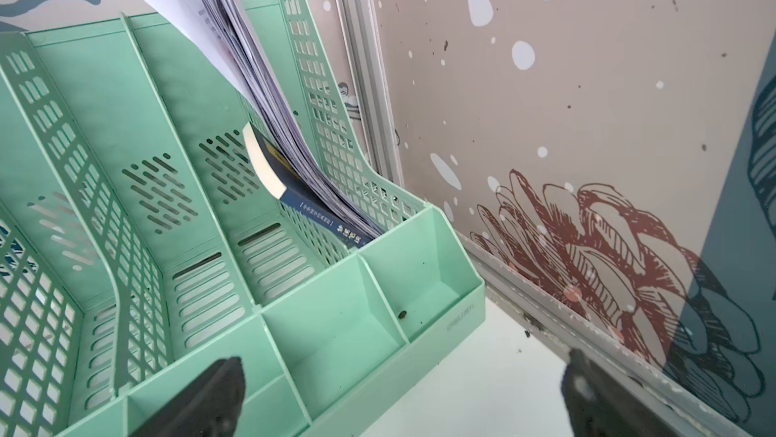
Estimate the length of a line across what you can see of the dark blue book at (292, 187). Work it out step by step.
Real size: about 12.2 cm
Endpoints: (246, 144), (357, 247)
Apparent size = sqrt((357 - 246)^2 + (247 - 144)^2) = 151 px
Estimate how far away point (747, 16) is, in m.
0.179
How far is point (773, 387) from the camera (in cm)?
22.4
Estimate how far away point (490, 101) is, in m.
0.352
